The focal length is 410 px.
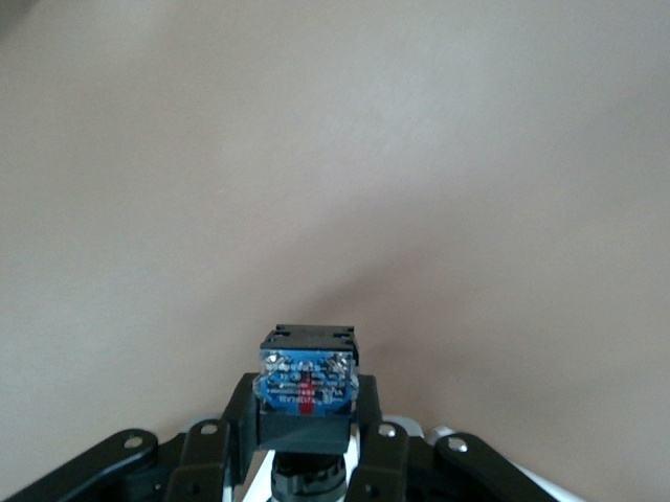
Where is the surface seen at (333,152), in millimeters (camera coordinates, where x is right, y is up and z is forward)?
(-4, 95, 381)

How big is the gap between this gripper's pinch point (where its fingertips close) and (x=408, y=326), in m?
0.26

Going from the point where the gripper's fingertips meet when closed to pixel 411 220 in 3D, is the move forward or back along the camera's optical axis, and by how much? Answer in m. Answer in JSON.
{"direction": "forward", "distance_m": 0.223}

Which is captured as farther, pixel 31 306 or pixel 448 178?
pixel 31 306

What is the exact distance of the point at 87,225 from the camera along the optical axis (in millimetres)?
412

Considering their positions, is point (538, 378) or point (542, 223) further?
point (538, 378)

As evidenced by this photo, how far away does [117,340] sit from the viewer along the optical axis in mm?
433

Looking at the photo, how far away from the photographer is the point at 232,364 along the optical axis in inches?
16.80

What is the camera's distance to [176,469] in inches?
3.96

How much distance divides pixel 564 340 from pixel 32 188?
1.824ft

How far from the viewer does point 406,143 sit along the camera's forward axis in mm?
374

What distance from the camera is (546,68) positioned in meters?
0.35

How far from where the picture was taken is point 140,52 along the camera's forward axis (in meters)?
0.38

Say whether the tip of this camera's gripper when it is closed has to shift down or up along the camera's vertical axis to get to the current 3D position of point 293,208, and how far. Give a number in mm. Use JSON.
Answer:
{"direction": "up", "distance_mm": 102}

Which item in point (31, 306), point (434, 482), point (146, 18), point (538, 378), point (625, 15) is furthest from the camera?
point (31, 306)

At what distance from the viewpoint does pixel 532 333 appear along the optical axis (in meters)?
0.40

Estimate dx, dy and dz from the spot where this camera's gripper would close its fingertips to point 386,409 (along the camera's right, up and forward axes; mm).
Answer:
(62, -105, 260)

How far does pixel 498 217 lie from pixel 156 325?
0.36 meters

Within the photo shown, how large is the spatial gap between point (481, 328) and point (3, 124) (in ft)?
1.70

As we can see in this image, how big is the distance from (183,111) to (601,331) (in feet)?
1.50

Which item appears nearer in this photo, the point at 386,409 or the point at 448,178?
the point at 448,178

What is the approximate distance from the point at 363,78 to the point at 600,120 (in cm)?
21.4

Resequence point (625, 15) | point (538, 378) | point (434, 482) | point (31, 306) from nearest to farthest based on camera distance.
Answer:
point (434, 482) → point (625, 15) → point (538, 378) → point (31, 306)

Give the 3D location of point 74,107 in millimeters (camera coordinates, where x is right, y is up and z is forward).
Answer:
(-257, 142, 392)

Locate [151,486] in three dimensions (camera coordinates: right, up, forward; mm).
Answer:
(-48, -61, 104)

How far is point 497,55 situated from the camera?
1.162ft

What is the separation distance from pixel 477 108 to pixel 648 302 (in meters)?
0.25
